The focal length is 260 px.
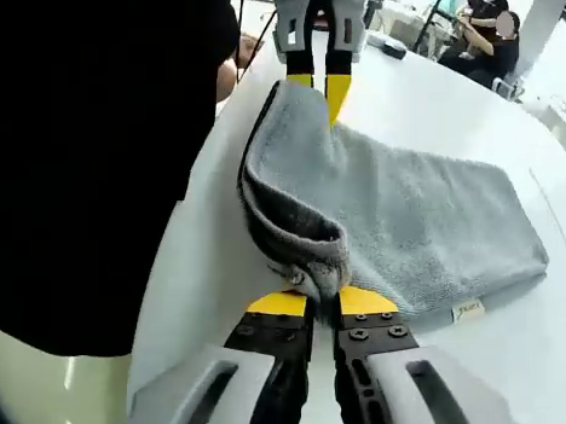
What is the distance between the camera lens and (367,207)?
16.4 cm

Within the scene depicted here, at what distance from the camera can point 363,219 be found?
0.520 feet

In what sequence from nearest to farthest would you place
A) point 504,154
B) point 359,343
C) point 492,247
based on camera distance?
point 359,343 → point 492,247 → point 504,154

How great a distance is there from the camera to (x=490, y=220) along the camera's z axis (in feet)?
0.567

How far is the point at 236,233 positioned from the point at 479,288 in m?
0.164

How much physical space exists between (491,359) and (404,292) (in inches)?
3.64

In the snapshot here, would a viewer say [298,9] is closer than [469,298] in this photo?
No

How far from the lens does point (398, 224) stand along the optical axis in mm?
158

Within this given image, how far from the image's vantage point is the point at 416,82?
32.5cm

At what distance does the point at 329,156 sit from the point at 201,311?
0.136m

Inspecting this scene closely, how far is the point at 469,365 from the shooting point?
110 millimetres

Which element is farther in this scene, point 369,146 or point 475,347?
point 369,146

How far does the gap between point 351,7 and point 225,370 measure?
0.757 feet

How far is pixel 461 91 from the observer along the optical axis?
35.0 cm

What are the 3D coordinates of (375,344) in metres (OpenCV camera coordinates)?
(0.027, 0.043, 0.069)

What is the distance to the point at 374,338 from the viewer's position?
0.072 meters

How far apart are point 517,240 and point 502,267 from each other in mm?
51

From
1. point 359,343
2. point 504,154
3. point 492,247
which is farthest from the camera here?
point 504,154

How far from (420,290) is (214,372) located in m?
0.122

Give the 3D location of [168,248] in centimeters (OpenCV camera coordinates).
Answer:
(-6.8, 2.3, 14.2)

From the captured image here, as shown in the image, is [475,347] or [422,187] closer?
[475,347]

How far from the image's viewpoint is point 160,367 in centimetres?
10.2

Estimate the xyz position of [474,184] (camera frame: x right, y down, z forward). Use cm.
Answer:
(18.2, -2.0, 19.5)
